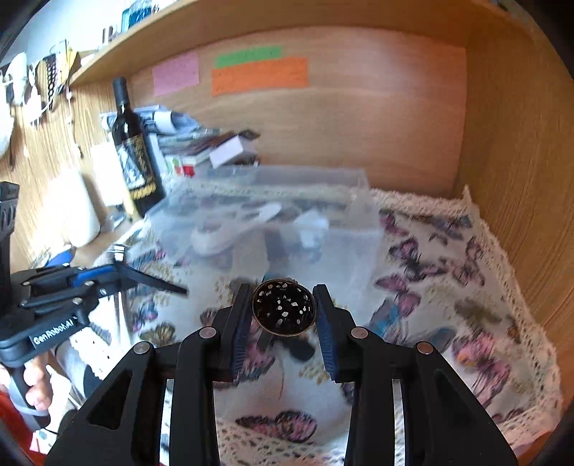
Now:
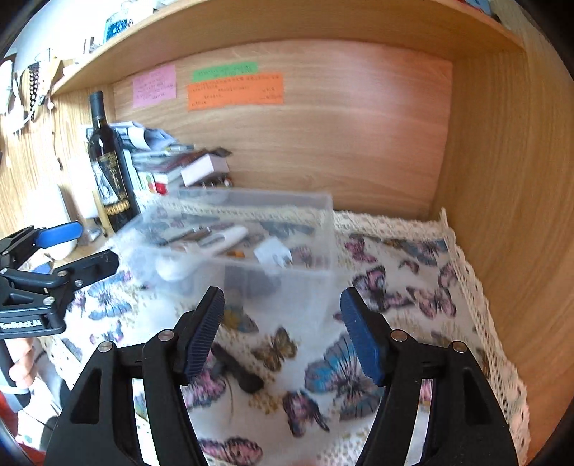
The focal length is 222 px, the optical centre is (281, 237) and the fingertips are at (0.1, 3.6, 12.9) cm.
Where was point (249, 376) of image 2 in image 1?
[299, 344]
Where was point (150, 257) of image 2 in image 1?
[183, 234]
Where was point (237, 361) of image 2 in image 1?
[284, 330]
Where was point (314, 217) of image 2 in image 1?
[345, 195]
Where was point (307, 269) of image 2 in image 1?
[354, 231]
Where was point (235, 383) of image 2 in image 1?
[284, 352]
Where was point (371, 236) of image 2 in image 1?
[400, 211]
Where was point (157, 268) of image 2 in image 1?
[191, 244]
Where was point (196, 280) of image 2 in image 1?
[234, 254]
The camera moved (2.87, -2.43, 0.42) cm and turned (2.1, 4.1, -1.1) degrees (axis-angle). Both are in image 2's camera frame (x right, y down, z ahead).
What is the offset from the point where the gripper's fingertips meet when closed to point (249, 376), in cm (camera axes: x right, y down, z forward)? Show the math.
In image 1: (299, 344)
Lens distortion: too large to triangulate
Depth by eye ~ 15.5 cm
Right of the camera ~ -2.6 cm
Down from the camera ~ 11.4 cm
From the fingertips = (right, down, depth) - fingertips = (-2.6, 11.4, 15.5) - (0.1, 3.6, 12.9) = (-2.7, 7.8, 2.6) cm
Between the fingers? no
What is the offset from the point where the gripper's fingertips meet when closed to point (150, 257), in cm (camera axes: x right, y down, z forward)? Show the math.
In image 1: (183, 234)
Lens distortion: too large to triangulate
Depth by eye ~ 21.2 cm
Right of the camera ~ -14.3 cm
Down from the camera ~ 2.1 cm
From the fingertips = (right, down, depth) - fingertips = (-14.3, 2.1, 21.2) - (0.1, 3.6, 12.9) = (-14.4, -1.5, 8.3) cm
Between the fingers? no
